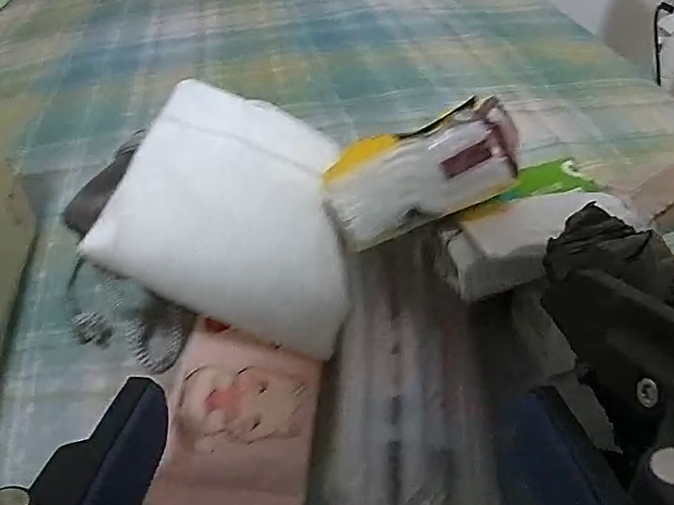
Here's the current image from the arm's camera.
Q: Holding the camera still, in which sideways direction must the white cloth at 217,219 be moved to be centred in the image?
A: right
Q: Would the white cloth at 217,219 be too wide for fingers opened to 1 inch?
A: yes
